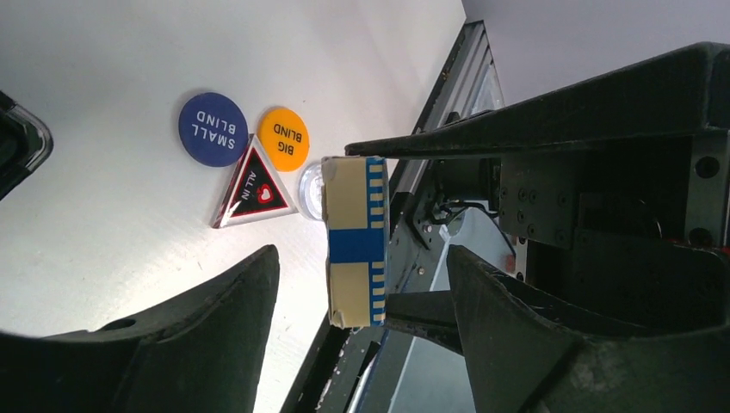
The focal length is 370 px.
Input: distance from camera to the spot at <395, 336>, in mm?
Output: 424 millimeters
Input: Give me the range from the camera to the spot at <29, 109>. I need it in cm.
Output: 16.8 centimeters
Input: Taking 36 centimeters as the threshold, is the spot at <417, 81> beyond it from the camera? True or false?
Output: true
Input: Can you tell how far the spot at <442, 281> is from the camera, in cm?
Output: 51.5 centimeters
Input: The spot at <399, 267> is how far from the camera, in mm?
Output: 426 millimeters
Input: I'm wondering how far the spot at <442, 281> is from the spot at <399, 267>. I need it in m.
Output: 0.117 meters
